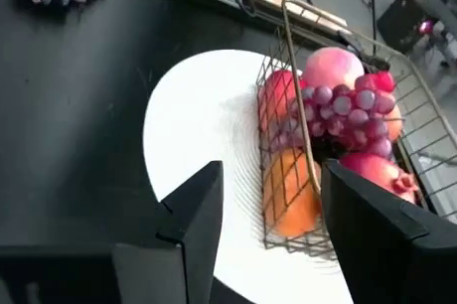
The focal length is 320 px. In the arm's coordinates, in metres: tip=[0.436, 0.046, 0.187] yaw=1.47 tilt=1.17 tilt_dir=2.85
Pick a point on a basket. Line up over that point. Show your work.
Basket: pixel (295, 76)
Where the gripper would land: below the picture
Gap right in the picture: about 0.067 m
Gap up in the picture: about 0.173 m
Picture right, in the arm's axes = (cos(yaw), sin(yaw)) = (cos(1.47), sin(1.47)) = (0.101, 0.995)
Picture up, in the arm's axes = (-sin(yaw), cos(yaw)) = (-0.995, 0.101)
Move = gap right * picture right + gap up * picture up = 0.067 * (0.101, 0.995) + 0.173 * (-0.995, 0.101) = (-0.165, 0.084) m
Goal = tip + move = (0.436, 0.046) + (-0.165, 0.084) = (0.271, 0.130) m
Length of the move = sqrt((-0.165)^2 + 0.084^2) = 0.185 m
Lined up to begin with (within 0.02 m)? 0.185 >= 0.02, so no
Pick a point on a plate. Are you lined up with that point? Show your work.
Plate: pixel (202, 135)
Where the gripper would land: below the picture
Gap right in the picture: about 0.016 m
Gap up in the picture: about 0.174 m
Picture right, in the arm's axes = (cos(yaw), sin(yaw)) = (cos(1.47), sin(1.47)) = (0.101, 0.995)
Picture up, in the arm's axes = (-sin(yaw), cos(yaw)) = (-0.995, 0.101)
Move = gap right * picture right + gap up * picture up = 0.016 * (0.101, 0.995) + 0.174 * (-0.995, 0.101) = (-0.172, 0.033) m
Goal = tip + move = (0.436, 0.046) + (-0.172, 0.033) = (0.264, 0.079) m
Length of the move = sqrt((-0.172)^2 + 0.033^2) = 0.175 m
Lined up (within 0.02 m)? 0.175 >= 0.02, so no
